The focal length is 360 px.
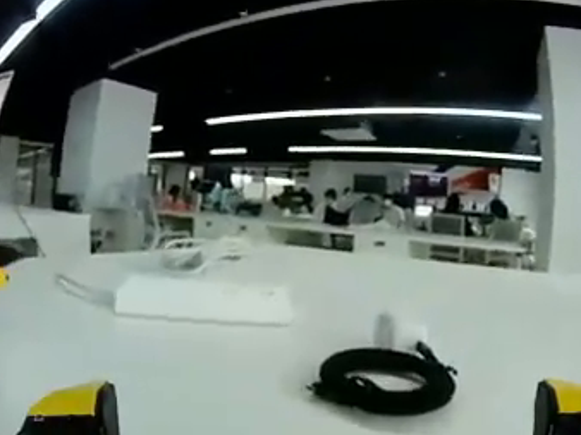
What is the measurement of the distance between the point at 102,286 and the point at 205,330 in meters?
0.24

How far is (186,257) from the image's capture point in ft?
2.28

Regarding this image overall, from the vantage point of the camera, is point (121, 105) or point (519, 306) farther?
point (121, 105)

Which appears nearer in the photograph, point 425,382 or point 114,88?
point 425,382

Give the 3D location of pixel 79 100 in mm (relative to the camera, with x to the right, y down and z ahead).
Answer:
(-3141, -1731, 4543)

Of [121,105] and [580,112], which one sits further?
[121,105]

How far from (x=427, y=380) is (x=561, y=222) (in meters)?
2.84

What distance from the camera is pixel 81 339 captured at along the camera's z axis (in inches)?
11.41

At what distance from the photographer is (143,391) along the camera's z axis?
0.22 metres

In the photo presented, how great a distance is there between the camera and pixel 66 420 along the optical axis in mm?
73

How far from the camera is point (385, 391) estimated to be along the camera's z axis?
0.20m

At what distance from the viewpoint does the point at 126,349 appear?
28.5 centimetres

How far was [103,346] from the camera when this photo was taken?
0.932 ft

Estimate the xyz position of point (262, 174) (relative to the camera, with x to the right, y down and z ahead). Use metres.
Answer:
(-0.401, -0.601, 5.075)

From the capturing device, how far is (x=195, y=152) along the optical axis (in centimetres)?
540.5

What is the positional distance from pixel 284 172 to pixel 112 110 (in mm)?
2629

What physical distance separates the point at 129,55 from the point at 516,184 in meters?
5.47
